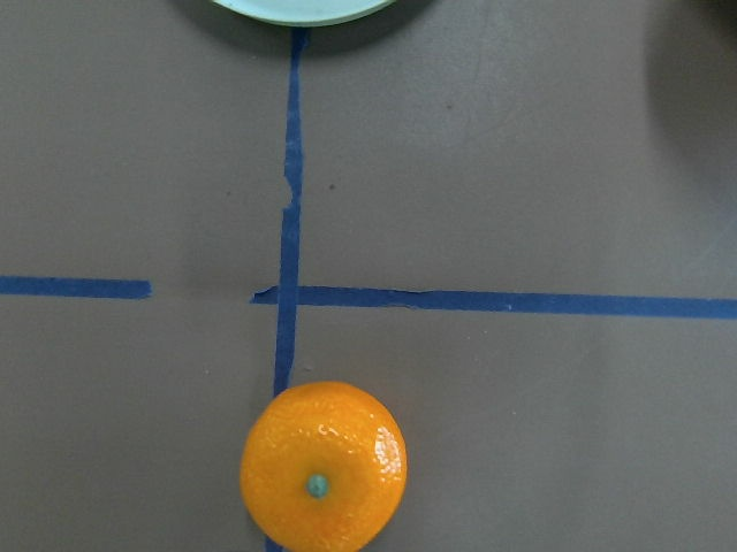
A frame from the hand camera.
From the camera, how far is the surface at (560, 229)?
The surface at (560, 229) is at a depth of 274 millimeters.
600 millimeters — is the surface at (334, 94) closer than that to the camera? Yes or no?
yes
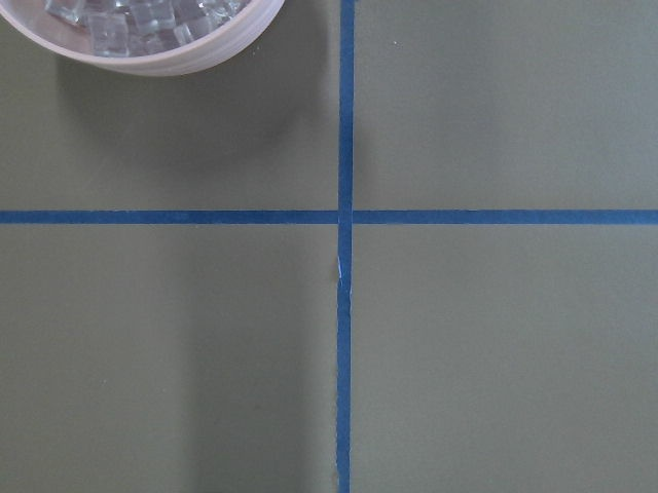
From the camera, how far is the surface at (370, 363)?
The surface at (370, 363) is at a depth of 340 millimeters.
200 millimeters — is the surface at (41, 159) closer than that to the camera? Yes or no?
no
